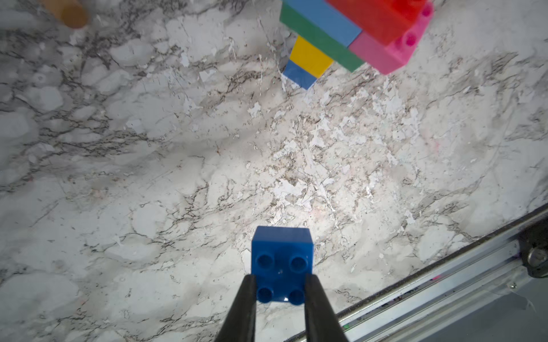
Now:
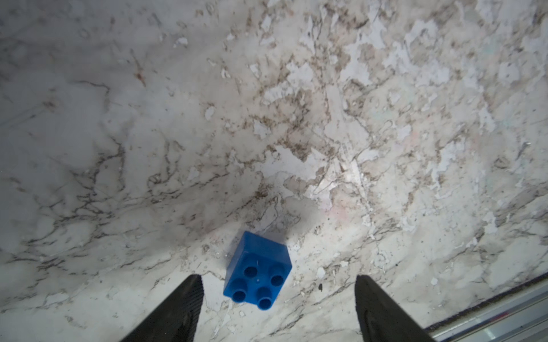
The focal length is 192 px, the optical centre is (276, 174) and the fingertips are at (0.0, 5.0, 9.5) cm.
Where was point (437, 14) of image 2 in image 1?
[354, 113]
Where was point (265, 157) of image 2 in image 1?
[274, 185]
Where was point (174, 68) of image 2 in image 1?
[233, 147]
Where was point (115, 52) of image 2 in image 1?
[208, 142]
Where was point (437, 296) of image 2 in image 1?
[386, 266]
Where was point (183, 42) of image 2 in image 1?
[237, 136]
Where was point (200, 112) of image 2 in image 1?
[243, 165]
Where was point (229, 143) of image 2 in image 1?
[257, 179]
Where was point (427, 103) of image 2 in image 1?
[356, 153]
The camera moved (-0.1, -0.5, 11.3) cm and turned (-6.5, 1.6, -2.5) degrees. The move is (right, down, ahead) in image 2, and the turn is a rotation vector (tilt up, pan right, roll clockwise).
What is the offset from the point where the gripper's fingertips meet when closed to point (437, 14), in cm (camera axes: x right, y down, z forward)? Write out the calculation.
In image 1: (354, 113)
Lens distortion: small
Corrected for the turn = (354, 113) rotated by (6.5, -1.6, 2.5) degrees = (354, 92)
Shift in x = 354 - 437 = -83 px
Pixels from centre = 354 - 276 = 78 px
Depth = (focal length * move right - pixels from centre * move ahead) / shift = (192 * (-0.1) - 78 * 11.3) / (-83) = (-19.2 - 881.4) / (-83) = -900.6 / (-83) = 10.9 cm
Right of the camera: about 9.2 cm
Down from the camera: about -8.6 cm
From the fingertips = (right, down, depth) - fingertips = (9.2, -8.6, 10.9) - (0.0, 5.0, 9.5) = (9.2, -13.6, 1.4) cm
Between the fingers? no
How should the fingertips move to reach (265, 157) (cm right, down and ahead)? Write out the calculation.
In image 1: (274, 185)
Lens distortion: small
Corrected for the turn = (274, 185) rotated by (6.5, -1.6, 2.5) degrees = (269, 163)
Shift in y = 163 - 157 = 6 px, too small to triangulate
Depth by eye: about 11.4 cm
Right of the camera = (x - centre x) * depth / focal length = (265 - 276) * 11.4 / 192 = -0.7 cm
Down from the camera = (y - centre y) * depth / focal length = (157 - 174) * 11.4 / 192 = -1.0 cm
From the fingertips = (right, down, depth) - fingertips = (-0.7, -1.0, 11.4) - (0.0, 5.0, 9.5) = (-0.7, -6.0, 1.9) cm
Between the fingers? no
